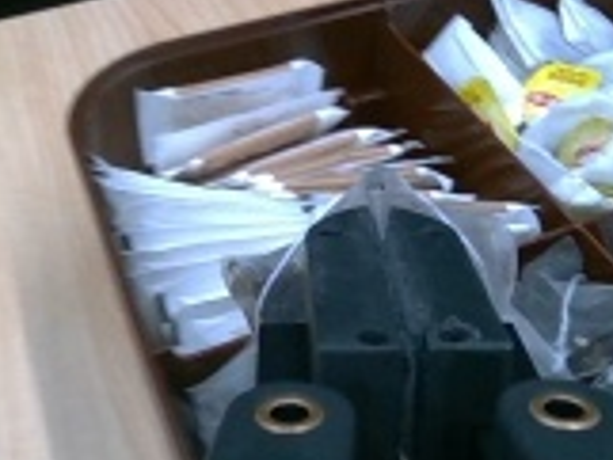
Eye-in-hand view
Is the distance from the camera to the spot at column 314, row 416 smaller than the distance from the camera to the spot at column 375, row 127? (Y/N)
Y
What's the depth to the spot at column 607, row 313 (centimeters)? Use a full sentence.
The distance between the lens and the spot at column 607, row 313 is 20.8 centimetres.
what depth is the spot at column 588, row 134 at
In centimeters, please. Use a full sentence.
The camera is separated from the spot at column 588, row 134 by 27.1 centimetres.
